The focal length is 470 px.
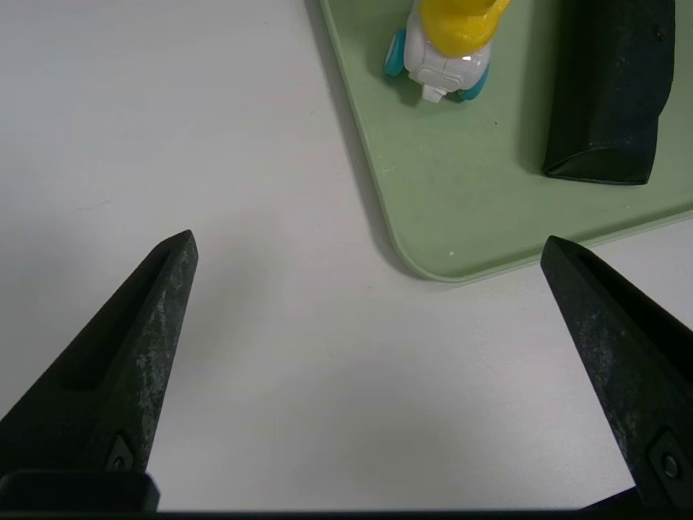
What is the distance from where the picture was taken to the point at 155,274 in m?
0.10

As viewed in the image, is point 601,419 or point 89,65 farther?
point 601,419

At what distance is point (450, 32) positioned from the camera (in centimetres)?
23.5

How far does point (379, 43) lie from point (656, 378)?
251mm

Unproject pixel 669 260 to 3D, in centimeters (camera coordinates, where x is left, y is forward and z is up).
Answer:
(-20.4, 29.8, 0.0)

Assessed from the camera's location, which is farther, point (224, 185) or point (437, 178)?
point (437, 178)

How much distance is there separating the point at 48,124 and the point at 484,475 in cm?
30.4

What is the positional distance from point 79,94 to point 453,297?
23.5 cm

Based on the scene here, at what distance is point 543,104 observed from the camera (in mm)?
294

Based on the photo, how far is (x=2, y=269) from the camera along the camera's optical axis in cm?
22.8

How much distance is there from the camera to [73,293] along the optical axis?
0.763 feet

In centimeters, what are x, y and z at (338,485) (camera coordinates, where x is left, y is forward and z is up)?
(0.4, 24.3, -11.9)

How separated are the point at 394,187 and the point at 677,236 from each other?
18.9 centimetres

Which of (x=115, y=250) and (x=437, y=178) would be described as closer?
(x=115, y=250)

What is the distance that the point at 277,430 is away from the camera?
0.791ft

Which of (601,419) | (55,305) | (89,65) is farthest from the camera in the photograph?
(601,419)

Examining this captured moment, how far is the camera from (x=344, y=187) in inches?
10.48

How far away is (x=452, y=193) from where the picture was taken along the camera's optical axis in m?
0.28

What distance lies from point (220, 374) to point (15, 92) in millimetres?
186

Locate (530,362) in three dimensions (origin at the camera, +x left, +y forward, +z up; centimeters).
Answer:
(-10.6, 27.2, -6.0)

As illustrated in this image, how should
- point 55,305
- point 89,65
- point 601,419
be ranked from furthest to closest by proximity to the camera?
point 601,419 → point 89,65 → point 55,305

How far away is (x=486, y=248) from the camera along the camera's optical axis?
274mm

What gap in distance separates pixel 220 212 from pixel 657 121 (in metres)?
0.26
